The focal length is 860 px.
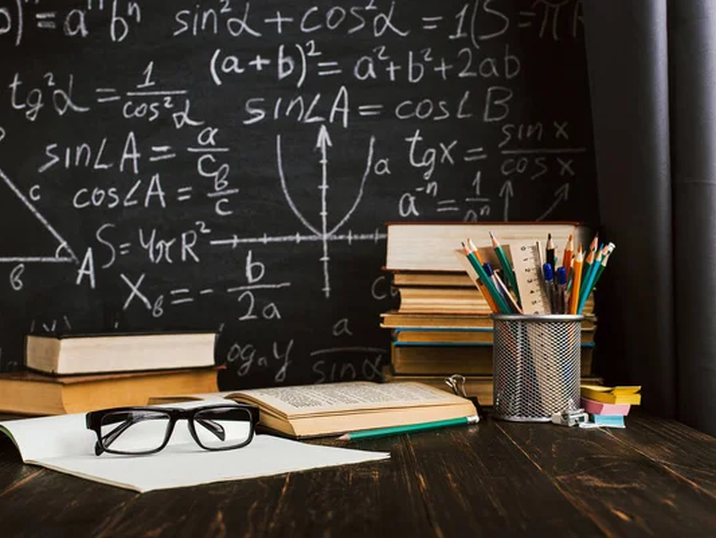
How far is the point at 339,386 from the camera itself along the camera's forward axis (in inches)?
48.3

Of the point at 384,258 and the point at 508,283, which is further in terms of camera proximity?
the point at 384,258

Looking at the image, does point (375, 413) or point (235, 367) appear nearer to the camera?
point (375, 413)

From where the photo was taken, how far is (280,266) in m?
1.67

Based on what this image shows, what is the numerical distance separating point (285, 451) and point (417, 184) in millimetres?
865

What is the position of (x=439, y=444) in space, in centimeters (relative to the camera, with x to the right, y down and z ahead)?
(9, 20, 98)

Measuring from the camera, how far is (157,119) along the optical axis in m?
1.69

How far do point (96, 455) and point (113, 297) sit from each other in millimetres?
824

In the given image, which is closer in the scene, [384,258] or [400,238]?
[400,238]

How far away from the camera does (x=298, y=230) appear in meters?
1.67

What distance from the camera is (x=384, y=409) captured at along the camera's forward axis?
105cm

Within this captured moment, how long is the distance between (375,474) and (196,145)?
1037 millimetres

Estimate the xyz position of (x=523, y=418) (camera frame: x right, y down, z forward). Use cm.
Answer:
(22, 20, 115)

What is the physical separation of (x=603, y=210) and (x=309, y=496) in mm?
939

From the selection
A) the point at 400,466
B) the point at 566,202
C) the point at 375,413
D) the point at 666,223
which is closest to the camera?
the point at 400,466

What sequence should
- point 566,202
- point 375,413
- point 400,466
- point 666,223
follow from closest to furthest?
point 400,466 < point 375,413 < point 666,223 < point 566,202

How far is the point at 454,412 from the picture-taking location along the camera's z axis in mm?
1112

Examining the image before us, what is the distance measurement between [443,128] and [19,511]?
3.88ft

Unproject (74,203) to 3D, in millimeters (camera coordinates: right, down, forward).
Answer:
(-553, -127, 1684)

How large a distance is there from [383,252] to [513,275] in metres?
0.51

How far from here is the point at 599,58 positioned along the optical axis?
146 cm

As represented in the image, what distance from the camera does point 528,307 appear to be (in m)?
1.17

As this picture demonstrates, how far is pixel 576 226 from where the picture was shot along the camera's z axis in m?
1.37
